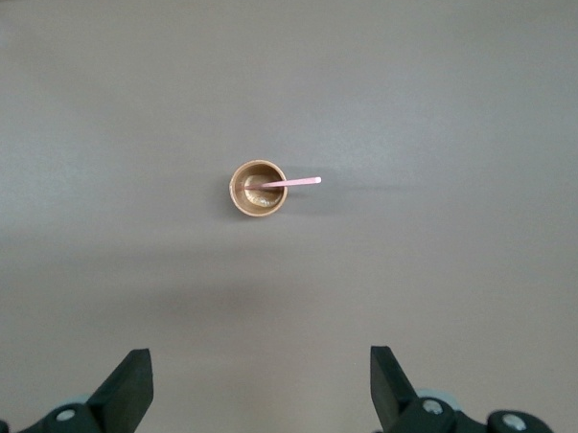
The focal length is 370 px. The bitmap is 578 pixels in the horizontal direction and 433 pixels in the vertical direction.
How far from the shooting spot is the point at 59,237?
666 millimetres

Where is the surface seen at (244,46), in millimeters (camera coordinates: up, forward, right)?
(293, 637, -76)

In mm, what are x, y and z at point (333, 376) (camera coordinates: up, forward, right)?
(-296, 683, 81)

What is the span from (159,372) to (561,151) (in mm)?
824

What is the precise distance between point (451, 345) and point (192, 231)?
516 millimetres

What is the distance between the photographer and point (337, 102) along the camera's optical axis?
644 millimetres

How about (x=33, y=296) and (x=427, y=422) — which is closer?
(x=427, y=422)

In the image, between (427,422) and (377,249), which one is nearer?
(427,422)

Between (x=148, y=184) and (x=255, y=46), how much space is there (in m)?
0.305

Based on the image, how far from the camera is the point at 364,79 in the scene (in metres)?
0.640

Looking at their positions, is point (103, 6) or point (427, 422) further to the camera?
point (103, 6)

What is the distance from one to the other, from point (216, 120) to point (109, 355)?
478mm

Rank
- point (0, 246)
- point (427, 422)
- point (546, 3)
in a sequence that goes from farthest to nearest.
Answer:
point (0, 246), point (546, 3), point (427, 422)

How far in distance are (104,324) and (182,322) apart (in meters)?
0.145

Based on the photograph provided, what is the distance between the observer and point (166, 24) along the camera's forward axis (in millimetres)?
635

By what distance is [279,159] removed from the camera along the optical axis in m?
0.653

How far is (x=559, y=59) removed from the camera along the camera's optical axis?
634mm

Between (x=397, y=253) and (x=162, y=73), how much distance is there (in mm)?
520

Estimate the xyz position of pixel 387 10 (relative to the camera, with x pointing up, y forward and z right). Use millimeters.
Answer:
(352, 630, 168)

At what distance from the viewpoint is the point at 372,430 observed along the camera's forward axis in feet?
2.265

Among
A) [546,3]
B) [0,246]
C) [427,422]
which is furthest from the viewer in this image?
[0,246]

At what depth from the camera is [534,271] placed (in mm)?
663

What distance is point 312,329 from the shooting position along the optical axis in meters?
0.676
